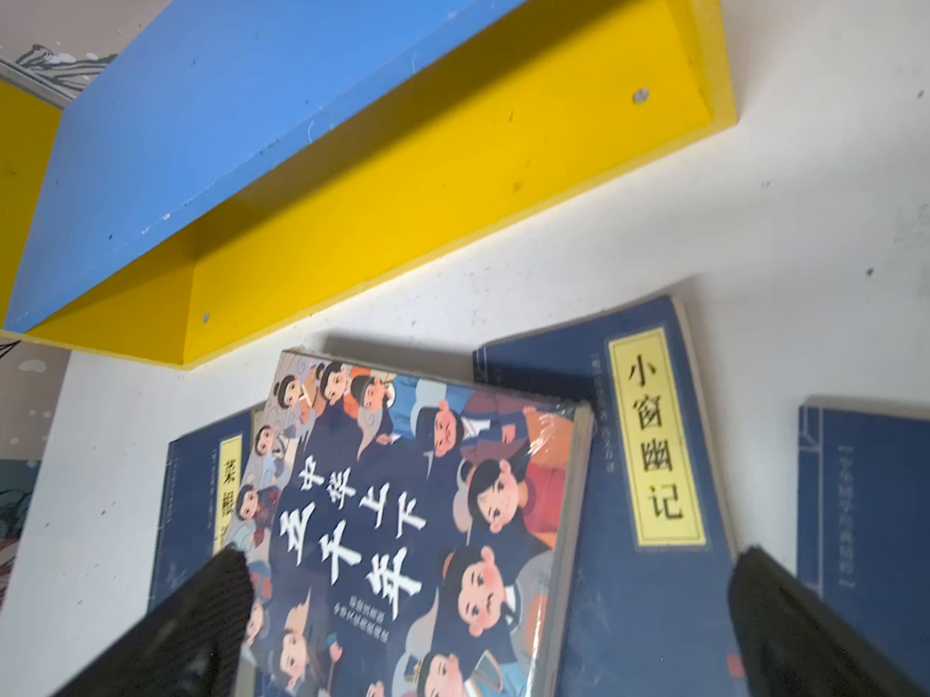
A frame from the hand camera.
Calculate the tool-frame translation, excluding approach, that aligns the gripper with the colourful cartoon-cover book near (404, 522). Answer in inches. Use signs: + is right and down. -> [-1.8, 5.4]
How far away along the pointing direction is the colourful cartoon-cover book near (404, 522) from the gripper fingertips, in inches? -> 4.9
